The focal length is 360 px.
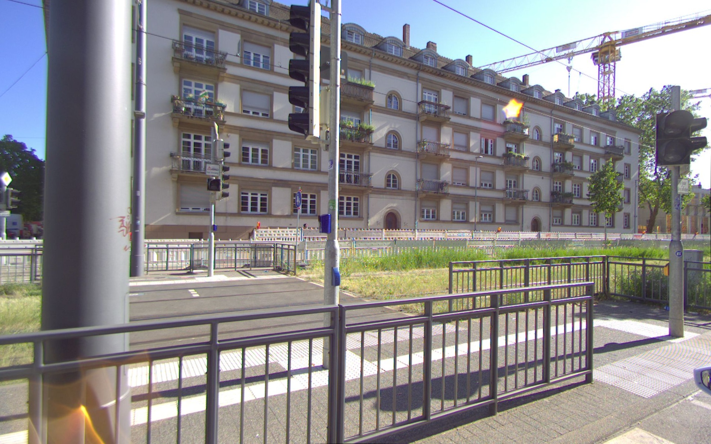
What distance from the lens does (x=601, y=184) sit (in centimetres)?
2379

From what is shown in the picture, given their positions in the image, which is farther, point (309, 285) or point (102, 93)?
point (309, 285)

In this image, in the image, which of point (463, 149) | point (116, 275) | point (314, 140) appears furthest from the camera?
point (463, 149)

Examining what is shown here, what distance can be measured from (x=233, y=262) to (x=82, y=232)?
11.6m

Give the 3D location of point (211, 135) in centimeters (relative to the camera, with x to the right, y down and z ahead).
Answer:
(-937, -546, 2326)

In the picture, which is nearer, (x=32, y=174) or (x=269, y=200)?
(x=32, y=174)

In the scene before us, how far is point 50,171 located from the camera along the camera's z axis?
5.33ft

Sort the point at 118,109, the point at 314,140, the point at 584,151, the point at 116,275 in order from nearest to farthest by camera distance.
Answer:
the point at 118,109 < the point at 314,140 < the point at 116,275 < the point at 584,151

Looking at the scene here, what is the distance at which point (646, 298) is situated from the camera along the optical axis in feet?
25.7

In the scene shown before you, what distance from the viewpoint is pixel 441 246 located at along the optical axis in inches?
699

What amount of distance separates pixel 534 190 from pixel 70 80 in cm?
4310

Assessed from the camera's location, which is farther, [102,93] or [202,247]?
[202,247]

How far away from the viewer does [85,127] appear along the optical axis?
167 cm

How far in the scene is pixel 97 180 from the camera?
68.2 inches

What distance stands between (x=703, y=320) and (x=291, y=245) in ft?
38.0

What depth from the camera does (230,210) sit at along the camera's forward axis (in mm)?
23615

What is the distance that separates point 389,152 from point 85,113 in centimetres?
2891

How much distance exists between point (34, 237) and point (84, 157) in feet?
1.35

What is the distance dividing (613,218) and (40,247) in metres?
57.5

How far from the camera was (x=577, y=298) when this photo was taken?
786 cm

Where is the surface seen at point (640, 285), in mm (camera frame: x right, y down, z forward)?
(5998, 1244, 7759)

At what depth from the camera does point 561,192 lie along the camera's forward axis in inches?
1611

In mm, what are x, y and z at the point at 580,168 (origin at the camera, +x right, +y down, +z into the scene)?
(26573, -6421, 43565)
